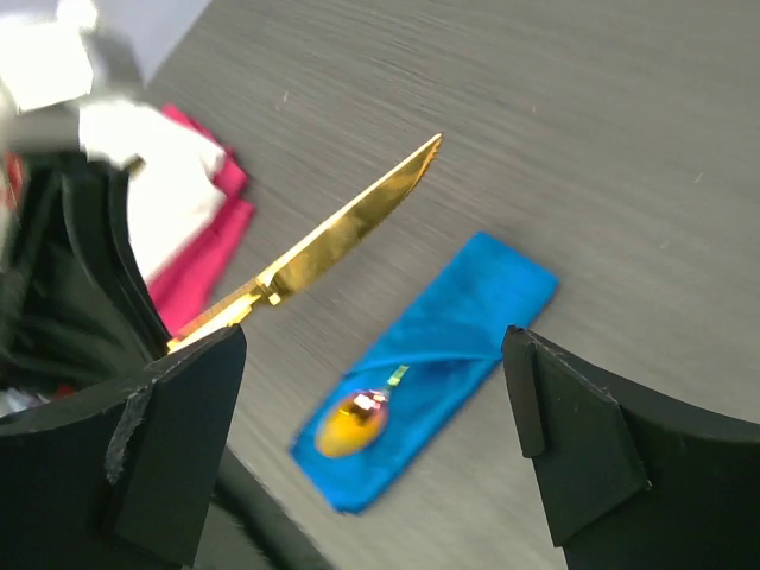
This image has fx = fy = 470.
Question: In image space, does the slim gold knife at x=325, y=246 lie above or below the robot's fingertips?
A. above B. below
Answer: A.

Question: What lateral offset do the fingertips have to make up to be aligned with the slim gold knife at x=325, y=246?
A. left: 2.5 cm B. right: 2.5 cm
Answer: A.

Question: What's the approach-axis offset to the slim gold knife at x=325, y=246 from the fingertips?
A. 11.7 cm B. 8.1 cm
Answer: B.

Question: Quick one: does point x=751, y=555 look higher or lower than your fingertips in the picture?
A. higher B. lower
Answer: B.

